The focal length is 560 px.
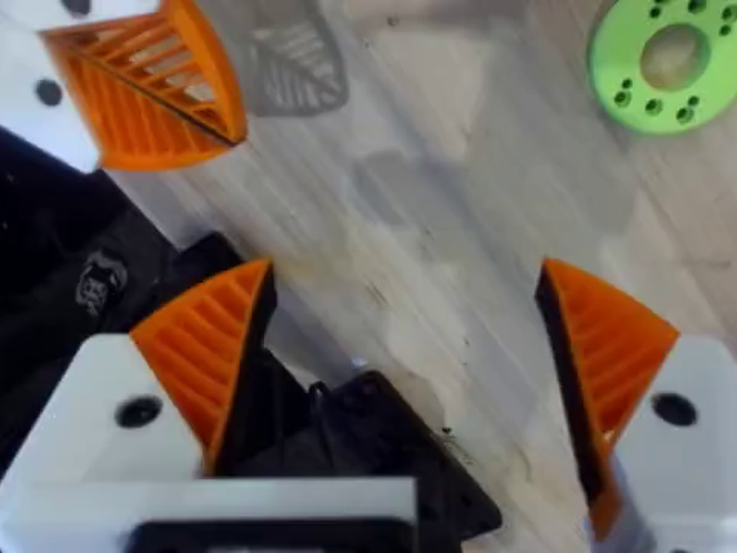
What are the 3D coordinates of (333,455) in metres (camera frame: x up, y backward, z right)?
(-0.156, -0.493, -0.030)

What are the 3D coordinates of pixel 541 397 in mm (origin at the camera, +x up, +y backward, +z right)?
(-100, -463, 144)

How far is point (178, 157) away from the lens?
234mm

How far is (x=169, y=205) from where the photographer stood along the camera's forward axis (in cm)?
44.2

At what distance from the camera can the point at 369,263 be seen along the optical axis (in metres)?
0.435

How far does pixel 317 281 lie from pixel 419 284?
82 millimetres

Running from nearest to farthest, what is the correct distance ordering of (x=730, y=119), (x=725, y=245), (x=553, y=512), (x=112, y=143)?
(x=112, y=143) < (x=730, y=119) < (x=725, y=245) < (x=553, y=512)

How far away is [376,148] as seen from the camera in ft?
1.292

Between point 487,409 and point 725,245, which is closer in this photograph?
point 725,245

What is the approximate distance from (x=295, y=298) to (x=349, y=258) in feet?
0.198

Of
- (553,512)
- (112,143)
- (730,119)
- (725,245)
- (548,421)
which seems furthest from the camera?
(553,512)

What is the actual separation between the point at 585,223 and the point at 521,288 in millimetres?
67

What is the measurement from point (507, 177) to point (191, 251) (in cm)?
24.4

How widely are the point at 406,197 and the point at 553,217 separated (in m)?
0.106

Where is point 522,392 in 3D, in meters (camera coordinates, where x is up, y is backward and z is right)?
(-0.097, -0.463, 0.128)

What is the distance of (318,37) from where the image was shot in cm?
36.8

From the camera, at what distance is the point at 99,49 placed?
0.733 ft

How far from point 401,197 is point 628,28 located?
0.178m

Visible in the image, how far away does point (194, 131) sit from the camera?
0.765ft

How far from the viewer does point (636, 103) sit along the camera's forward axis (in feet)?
1.088

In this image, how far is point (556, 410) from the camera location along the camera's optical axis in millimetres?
466

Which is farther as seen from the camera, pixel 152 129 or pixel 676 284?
pixel 676 284

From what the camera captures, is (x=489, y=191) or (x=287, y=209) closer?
(x=489, y=191)
